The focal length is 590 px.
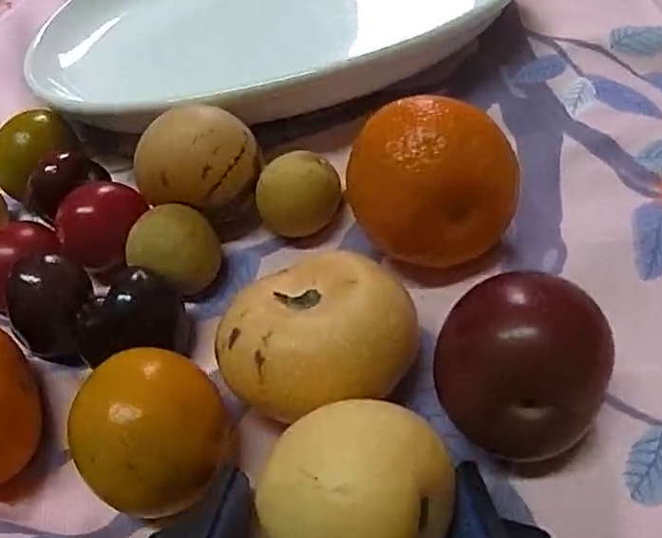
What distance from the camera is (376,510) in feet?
0.297

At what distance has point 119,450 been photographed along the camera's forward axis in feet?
0.356

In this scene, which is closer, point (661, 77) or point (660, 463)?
point (660, 463)

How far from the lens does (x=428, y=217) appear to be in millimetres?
143

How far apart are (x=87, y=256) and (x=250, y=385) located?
85 mm

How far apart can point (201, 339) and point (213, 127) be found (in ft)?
0.203

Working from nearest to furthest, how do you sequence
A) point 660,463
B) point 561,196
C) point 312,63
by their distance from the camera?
point 660,463 < point 561,196 < point 312,63

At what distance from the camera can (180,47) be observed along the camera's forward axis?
0.281 m

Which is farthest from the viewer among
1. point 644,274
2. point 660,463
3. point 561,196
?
point 561,196

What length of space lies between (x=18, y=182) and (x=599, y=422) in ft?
0.707

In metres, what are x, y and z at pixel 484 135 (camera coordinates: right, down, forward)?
(0.038, -0.034, 0.142)

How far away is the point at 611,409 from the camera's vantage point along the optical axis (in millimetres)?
124

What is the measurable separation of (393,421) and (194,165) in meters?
0.099

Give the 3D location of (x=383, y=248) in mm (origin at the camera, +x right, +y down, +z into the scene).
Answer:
(14, -6, 156)

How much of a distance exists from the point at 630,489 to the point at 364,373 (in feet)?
0.213

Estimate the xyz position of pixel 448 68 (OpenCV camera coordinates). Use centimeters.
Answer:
(4.8, -8.4, 23.1)

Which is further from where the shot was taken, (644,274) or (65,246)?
(65,246)

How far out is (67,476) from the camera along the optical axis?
0.446 ft

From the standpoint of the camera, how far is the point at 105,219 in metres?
0.173

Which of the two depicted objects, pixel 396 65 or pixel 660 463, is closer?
pixel 660 463

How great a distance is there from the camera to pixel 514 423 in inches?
4.15

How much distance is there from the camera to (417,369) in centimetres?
14.4

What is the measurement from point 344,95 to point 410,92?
3.8 cm
